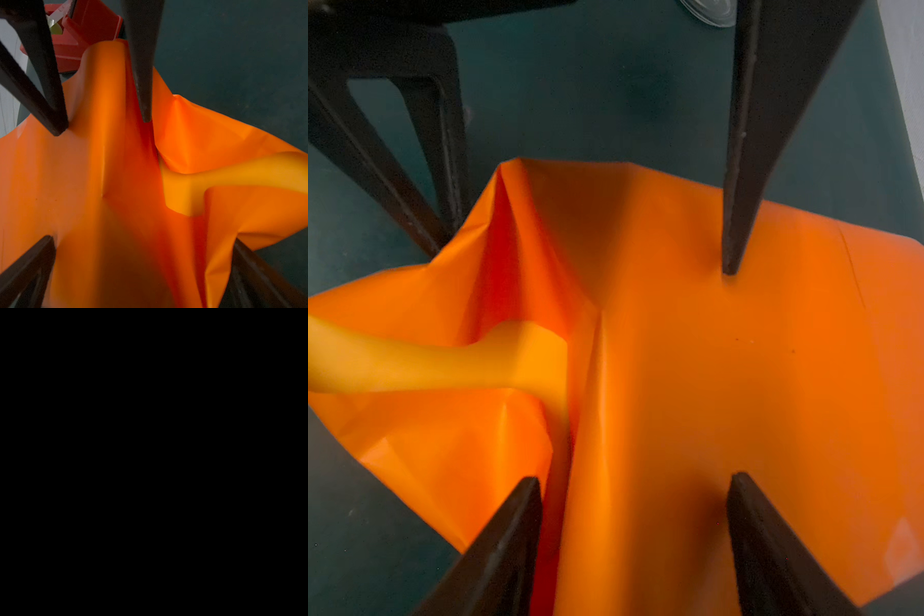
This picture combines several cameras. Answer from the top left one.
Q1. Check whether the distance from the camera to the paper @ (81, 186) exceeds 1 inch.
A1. Yes

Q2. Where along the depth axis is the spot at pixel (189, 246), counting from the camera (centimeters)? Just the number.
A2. 11.6

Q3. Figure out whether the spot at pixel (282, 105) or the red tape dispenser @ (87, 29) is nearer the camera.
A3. spot at pixel (282, 105)

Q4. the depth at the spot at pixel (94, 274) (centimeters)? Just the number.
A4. 7.1

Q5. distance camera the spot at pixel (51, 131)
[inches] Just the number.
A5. 3.7

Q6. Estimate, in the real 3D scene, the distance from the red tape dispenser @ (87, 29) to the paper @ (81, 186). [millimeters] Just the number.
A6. 180

